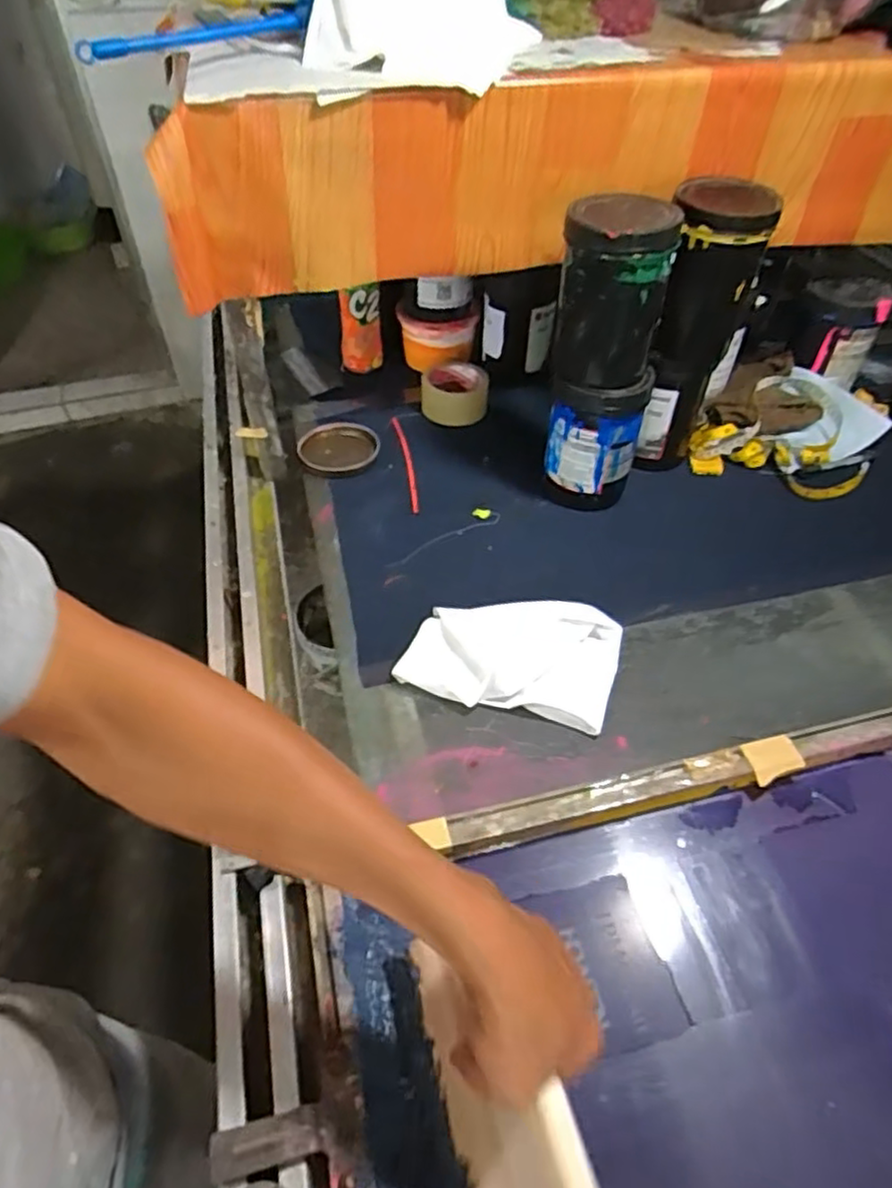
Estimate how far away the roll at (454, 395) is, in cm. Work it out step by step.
Edges: (420, 395), (488, 395)
Physical span ≈ 10.3 cm
Apparent span = 488 - 420 = 68 px
Focal length ≈ 690 px
Distance = focal length · physical span / apparent span = 690 · 10.3 / 68 = 104.5 cm
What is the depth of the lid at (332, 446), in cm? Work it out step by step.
Edges: (296, 449), (379, 449)
Physical span ≈ 11.5 cm
Apparent span = 379 - 296 = 83 px
Distance = focal length · physical span / apparent span = 690 · 11.5 / 83 = 95.6 cm
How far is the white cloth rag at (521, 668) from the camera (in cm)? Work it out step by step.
Edges: (416, 632), (615, 678)
Physical span ≈ 20.6 cm
Apparent span = √((615 - 416)² + (678 - 632)²) = 204 px
Distance = focal length · physical span / apparent span = 690 · 20.6 / 204 = 69.7 cm
